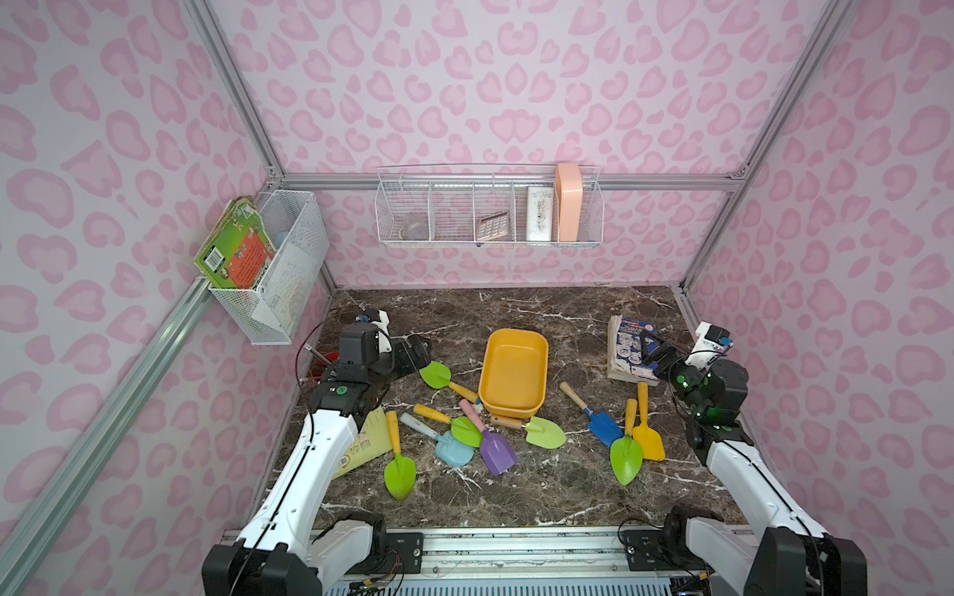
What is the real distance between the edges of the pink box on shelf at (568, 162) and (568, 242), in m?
0.184
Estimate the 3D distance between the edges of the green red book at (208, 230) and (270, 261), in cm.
15.5
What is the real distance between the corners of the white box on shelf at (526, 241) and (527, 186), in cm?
13.8
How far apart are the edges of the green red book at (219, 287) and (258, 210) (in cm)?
18.3
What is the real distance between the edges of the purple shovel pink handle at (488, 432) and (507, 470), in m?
0.095
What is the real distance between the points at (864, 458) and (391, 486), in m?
0.944
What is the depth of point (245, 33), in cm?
74.8
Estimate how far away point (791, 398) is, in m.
0.860
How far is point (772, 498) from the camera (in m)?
0.476
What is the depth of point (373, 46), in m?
0.769
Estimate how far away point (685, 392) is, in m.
0.713
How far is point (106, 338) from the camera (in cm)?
55.4
